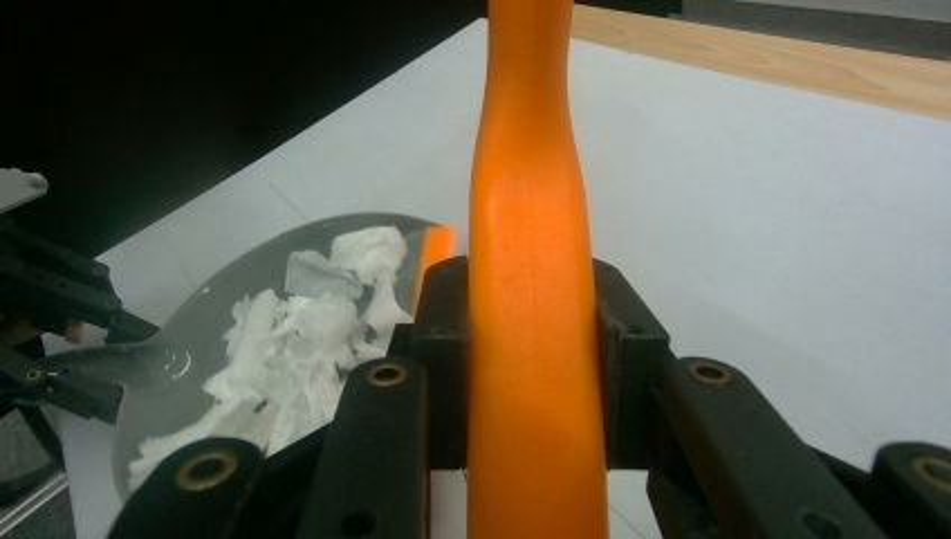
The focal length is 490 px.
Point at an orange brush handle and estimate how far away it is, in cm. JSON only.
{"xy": [537, 421], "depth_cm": 7.9}
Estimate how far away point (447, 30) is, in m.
0.539
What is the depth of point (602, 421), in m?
0.081
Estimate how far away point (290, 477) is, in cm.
6.4
